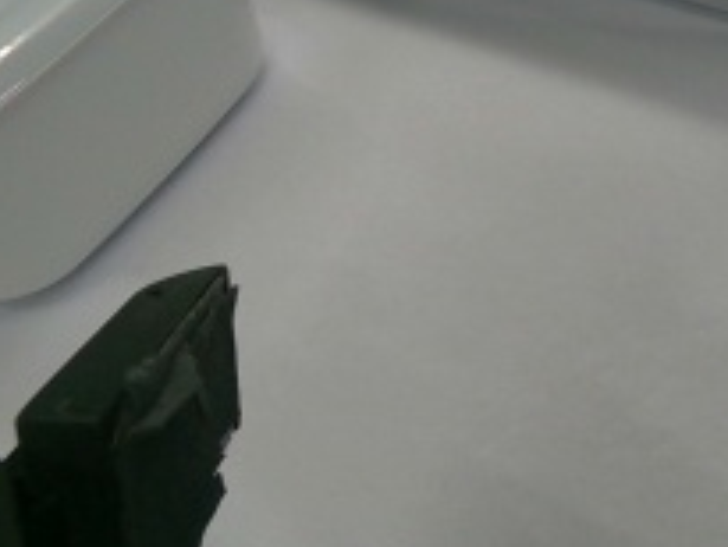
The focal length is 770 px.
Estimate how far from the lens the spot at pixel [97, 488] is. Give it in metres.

0.068 meters

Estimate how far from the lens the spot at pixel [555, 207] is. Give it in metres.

0.193 meters

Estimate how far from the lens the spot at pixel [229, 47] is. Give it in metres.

0.220 meters

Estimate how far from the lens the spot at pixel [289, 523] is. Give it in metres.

0.161 meters

